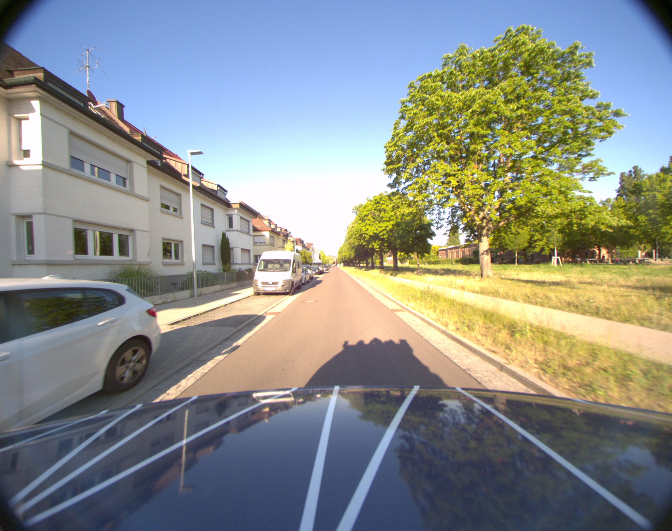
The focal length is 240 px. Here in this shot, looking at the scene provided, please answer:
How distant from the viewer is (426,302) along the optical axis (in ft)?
30.7

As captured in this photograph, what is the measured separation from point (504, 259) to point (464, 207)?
193ft

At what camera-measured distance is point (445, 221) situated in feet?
53.0

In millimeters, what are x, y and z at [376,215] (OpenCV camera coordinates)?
(5119, -6844, 30814)

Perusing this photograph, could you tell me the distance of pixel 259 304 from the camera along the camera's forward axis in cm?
1075

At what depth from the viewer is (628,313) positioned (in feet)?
20.1

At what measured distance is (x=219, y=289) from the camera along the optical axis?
14114 millimetres

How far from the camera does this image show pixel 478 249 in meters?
13.0

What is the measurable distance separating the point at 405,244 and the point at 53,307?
22.7m

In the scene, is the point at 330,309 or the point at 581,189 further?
the point at 581,189

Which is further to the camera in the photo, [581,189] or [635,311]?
[581,189]

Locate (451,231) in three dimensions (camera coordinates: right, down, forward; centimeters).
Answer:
(847, -276, 1756)

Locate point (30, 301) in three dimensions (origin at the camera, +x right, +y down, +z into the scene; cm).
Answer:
(-316, 34, 243)

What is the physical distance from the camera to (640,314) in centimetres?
586

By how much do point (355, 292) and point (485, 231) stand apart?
8017mm

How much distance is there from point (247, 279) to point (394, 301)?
49.2ft

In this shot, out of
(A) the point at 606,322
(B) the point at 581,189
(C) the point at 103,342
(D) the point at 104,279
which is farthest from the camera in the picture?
(B) the point at 581,189

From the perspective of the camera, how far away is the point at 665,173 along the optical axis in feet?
76.6

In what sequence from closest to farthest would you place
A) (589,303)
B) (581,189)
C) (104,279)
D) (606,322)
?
1. (606,322)
2. (589,303)
3. (104,279)
4. (581,189)

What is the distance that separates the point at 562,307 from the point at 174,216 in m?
19.0

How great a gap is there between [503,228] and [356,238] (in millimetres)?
20966

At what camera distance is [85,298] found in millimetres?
2886

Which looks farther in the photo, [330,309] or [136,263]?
[136,263]
